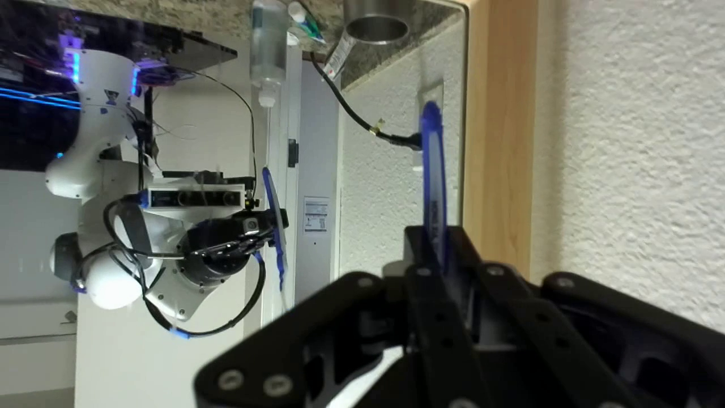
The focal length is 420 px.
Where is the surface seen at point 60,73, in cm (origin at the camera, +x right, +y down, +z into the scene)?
(-84.2, -37.0, 115.9)

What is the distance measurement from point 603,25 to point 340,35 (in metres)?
0.502

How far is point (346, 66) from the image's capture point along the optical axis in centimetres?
82.7

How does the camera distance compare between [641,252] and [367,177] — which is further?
[367,177]

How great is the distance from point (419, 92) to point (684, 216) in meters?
0.392

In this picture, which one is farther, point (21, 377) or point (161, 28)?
point (21, 377)

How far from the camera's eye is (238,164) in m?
1.775

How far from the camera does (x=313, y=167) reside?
178.5 centimetres

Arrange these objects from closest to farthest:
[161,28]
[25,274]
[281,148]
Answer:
[161,28] < [281,148] < [25,274]

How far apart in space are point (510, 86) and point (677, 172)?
136 millimetres

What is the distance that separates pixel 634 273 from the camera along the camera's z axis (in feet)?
1.059

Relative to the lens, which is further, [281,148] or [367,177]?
[281,148]

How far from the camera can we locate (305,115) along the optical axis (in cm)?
174.8

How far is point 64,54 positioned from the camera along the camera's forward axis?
1.104 meters

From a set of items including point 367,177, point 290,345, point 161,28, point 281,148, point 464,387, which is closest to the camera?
point 464,387

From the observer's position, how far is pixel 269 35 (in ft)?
2.081

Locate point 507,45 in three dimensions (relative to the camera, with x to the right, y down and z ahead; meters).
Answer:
(0.121, -0.134, 0.346)

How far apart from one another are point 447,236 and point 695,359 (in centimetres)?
8.2

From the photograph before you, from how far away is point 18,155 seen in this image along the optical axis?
4.108 ft

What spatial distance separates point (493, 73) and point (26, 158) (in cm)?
145.2

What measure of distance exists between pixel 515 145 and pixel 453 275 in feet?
0.778

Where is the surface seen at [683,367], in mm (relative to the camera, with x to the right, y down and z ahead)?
(73, 37, 94)

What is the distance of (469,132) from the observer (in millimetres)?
345
